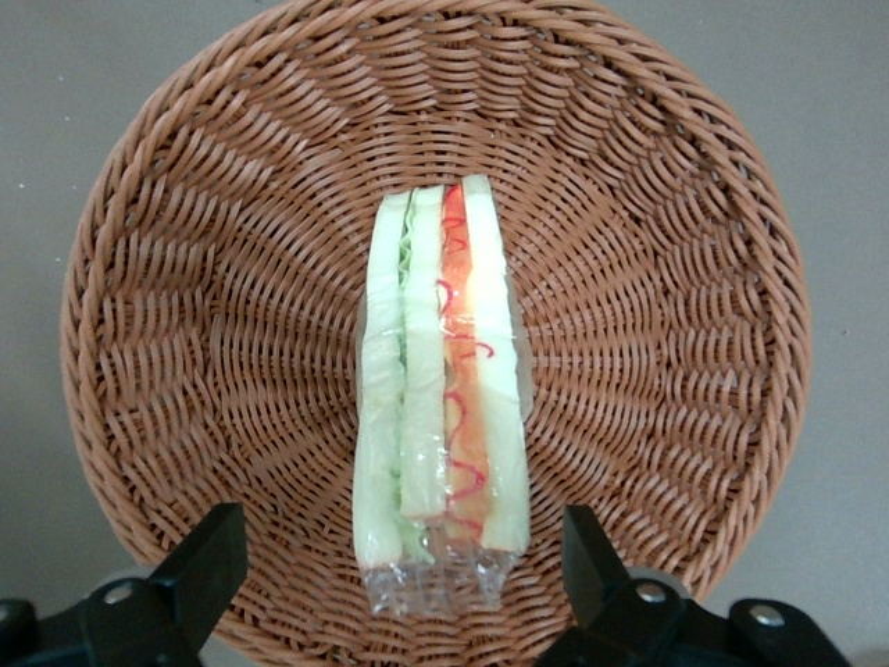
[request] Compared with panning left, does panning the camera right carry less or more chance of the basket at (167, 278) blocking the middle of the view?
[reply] Less.
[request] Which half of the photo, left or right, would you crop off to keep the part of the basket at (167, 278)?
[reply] Right.
